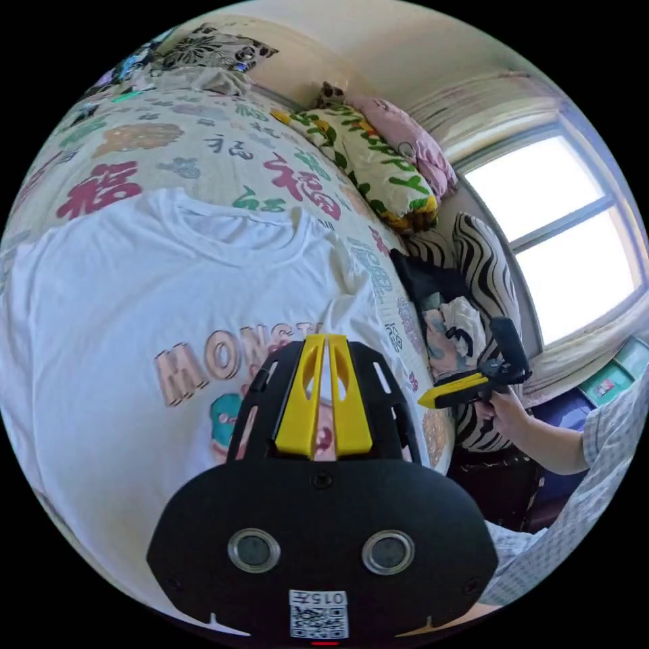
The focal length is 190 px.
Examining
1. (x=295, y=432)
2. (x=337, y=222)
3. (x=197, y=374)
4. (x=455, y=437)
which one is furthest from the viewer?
(x=455, y=437)

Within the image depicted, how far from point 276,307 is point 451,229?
1.245 m

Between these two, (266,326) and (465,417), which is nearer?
(266,326)

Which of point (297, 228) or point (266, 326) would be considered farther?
point (297, 228)

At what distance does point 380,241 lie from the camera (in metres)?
0.657

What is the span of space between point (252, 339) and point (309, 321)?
8.6 centimetres

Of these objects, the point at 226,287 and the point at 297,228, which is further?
the point at 297,228

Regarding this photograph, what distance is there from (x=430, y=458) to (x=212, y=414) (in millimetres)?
518

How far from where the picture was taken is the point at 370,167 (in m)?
0.721

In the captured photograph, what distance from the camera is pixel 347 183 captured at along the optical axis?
27.77 inches

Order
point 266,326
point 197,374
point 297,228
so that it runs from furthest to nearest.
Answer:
point 297,228 > point 266,326 > point 197,374

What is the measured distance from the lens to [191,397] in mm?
136

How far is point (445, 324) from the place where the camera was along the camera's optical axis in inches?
24.33

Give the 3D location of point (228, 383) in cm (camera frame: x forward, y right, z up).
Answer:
(16.4, -9.5, -5.1)

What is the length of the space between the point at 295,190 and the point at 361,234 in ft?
0.793

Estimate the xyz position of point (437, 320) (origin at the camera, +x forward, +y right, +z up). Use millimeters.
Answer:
(630, 401, 36)

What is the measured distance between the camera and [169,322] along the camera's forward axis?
0.141m

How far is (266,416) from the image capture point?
7.0cm

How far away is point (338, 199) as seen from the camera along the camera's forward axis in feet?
1.690

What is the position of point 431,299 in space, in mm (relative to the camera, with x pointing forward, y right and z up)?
(671, 405, 120)

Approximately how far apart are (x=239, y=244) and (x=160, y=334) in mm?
149

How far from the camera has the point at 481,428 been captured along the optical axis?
53.9 cm
